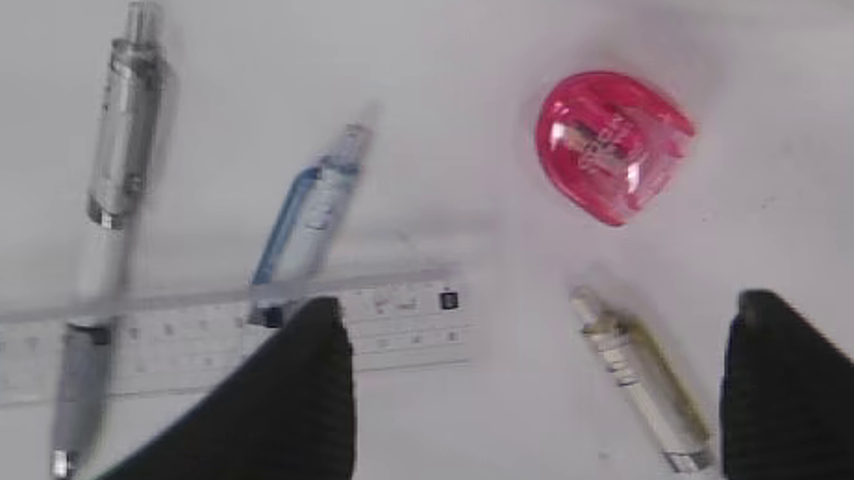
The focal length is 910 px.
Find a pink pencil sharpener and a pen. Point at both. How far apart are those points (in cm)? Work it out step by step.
Pink pencil sharpener: pixel (610, 138), depth ≈ 24.4 cm
Pen: pixel (619, 340), depth ≈ 26.1 cm
Gap across the image ≈ 5.8 cm
Depth gap = 26.1 − 24.4 = 1.7 cm
Distance = √(gap across the image² + depth gap²) = √(5.8² + 1.7²) = 6.0 cm
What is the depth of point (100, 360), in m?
0.265
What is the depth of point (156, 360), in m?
0.267
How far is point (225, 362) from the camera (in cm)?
26.8
